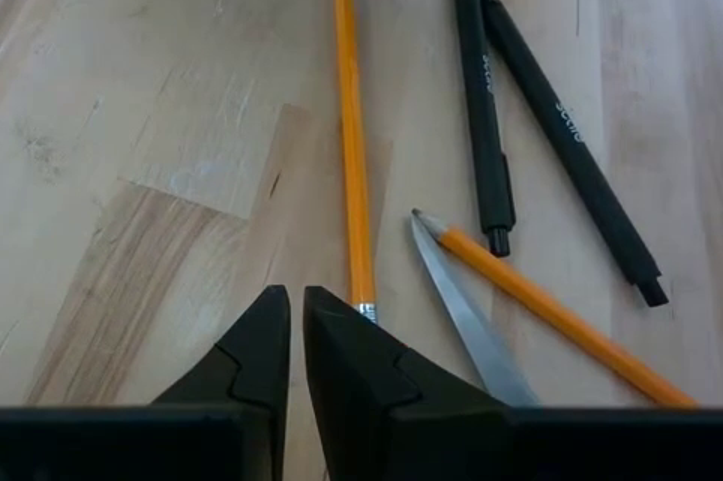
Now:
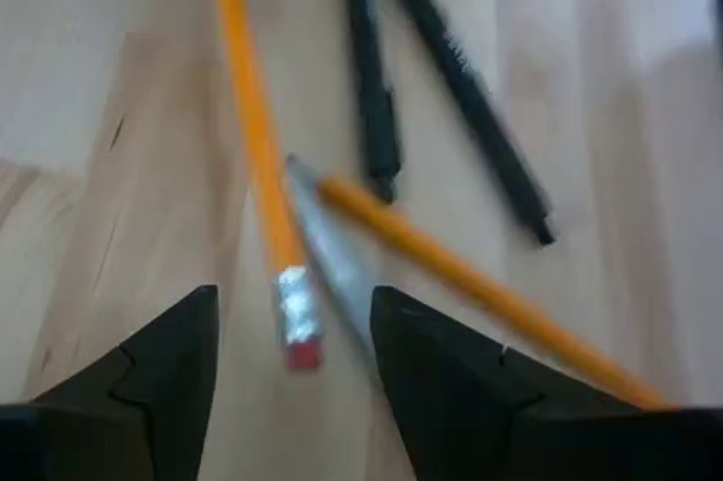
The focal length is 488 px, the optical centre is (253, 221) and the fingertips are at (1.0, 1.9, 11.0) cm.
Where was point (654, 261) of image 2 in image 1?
out of view
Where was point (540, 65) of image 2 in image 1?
[644, 135]
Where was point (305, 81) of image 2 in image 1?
[427, 146]
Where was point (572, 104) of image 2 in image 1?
[680, 173]
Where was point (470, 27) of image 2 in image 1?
[576, 100]
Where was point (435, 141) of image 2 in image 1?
[547, 205]
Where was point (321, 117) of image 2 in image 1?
[441, 178]
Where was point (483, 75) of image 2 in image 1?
[589, 144]
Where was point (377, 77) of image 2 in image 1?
[492, 144]
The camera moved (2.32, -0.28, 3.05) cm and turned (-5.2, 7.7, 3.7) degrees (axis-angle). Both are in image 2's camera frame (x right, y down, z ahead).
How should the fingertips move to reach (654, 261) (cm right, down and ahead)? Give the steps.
Same point in image 1: out of view, so can't triangulate
Estimated depth ~ 19.0 cm
Right of the camera ~ 15.9 cm
Down from the camera ~ 1.6 cm
From the fingertips = (right, down, depth) - fingertips = (15.9, 1.6, 19.0) - (1.0, 1.9, 11.0) = (14.9, -0.3, 8.0) cm
Is that point where the fingertips would close? no
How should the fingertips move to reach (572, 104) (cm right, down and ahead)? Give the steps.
Same point in image 1: (680, 173)
Lens distortion: small
Without the rotation = (680, 173) rotated by (5.2, -7.7, -3.7) degrees = (576, 111)
Disparity in y = 111 - 104 = 7 px, too small to triangulate
Estimated depth ~ 20.3 cm
Right of the camera ~ 13.5 cm
Down from the camera ~ -5.0 cm
From the fingertips = (right, down, depth) - fingertips = (13.5, -5.0, 20.3) - (1.0, 1.9, 11.0) = (12.5, -6.9, 9.3) cm
Is that point where the fingertips would close? no
